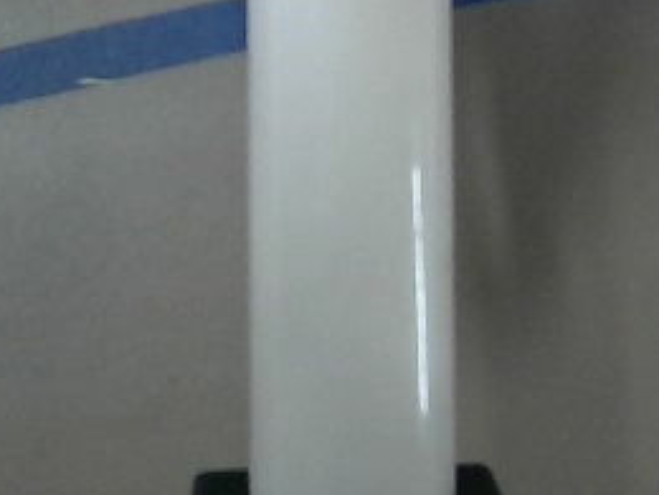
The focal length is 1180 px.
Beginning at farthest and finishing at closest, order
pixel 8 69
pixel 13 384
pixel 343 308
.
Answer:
1. pixel 13 384
2. pixel 8 69
3. pixel 343 308

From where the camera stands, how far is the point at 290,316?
13.8 centimetres

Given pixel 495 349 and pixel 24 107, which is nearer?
pixel 24 107

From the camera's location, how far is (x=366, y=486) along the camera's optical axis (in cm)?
14.0

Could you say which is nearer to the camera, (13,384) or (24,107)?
(24,107)

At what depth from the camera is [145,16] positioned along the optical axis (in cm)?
19.7

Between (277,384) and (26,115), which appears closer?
(277,384)

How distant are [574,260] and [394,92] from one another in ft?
0.32

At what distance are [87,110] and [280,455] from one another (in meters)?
0.09

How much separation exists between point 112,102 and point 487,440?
3.88 inches

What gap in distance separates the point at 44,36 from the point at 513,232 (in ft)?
0.30

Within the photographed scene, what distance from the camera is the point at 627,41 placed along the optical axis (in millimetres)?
204

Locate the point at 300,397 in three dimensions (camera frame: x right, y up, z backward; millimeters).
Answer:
(-3, -17, -139)

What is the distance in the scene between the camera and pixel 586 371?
232 millimetres

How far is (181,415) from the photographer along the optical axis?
0.23m

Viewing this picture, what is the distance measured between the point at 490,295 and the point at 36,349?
86 mm

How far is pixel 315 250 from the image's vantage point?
0.450ft

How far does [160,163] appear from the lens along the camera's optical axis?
0.685 ft

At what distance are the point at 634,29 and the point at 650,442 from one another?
0.275ft

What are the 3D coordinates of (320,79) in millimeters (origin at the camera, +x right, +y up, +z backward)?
(-1, 19, -135)

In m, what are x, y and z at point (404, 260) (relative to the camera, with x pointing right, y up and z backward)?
(0.009, -0.001, -0.138)

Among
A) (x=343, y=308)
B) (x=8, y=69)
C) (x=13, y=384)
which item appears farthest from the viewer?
(x=13, y=384)

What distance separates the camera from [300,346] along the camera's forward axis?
138 mm
